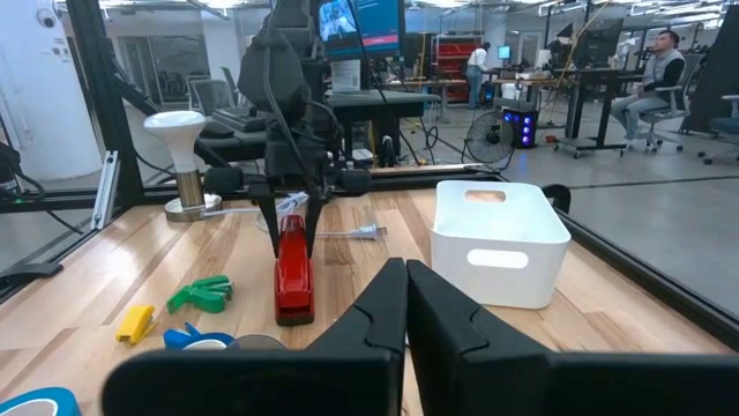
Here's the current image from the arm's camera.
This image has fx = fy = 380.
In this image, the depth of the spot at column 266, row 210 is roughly 1.4 feet.
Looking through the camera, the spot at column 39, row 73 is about 10.3 feet away.
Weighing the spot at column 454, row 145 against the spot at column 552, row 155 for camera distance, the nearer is the spot at column 454, row 145.
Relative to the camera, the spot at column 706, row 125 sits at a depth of 14.5 feet.
